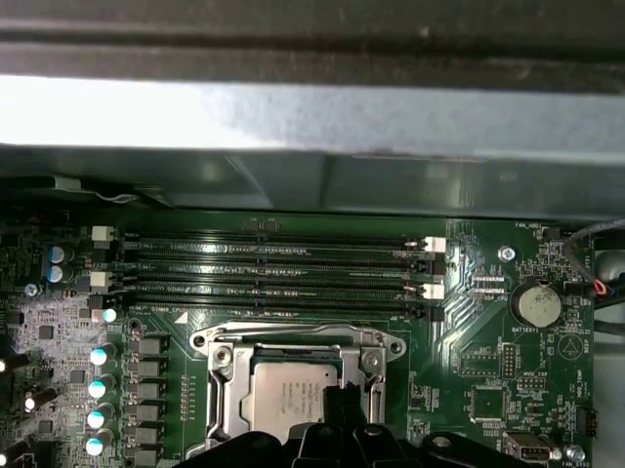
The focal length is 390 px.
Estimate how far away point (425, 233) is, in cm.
18.6
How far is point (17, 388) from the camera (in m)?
0.184
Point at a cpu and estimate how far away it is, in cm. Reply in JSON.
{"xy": [297, 395], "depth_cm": 17.6}
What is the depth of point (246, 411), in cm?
17.8
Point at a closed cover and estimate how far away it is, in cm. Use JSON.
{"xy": [225, 391], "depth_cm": 17.9}
